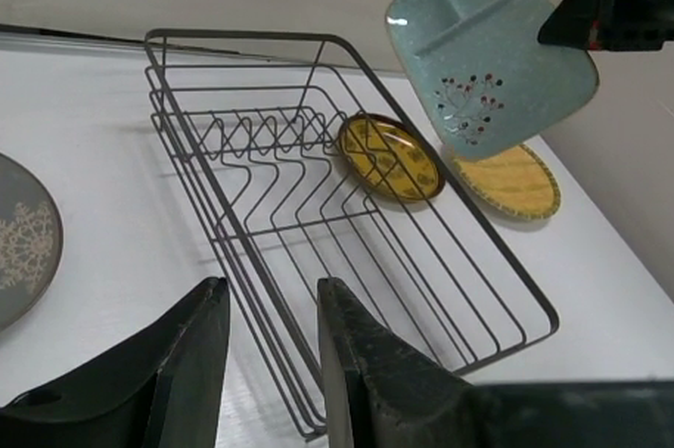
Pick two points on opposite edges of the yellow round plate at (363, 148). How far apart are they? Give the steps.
Real size ≈ 14.5 cm
Edges: (345, 121), (432, 197)
Size in the image = √((432 - 345)² + (197 - 121)²) = 116 px
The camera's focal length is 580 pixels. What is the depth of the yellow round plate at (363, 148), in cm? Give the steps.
Depth = focal length · real size / size in the image = 580 · 14.5 / 116 = 72.5 cm
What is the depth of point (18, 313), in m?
0.425
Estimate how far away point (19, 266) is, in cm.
45.3
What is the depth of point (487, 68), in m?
0.508
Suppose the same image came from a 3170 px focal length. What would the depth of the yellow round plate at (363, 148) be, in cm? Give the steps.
Depth = focal length · real size / size in the image = 3170 · 14.5 / 116 = 396.2 cm
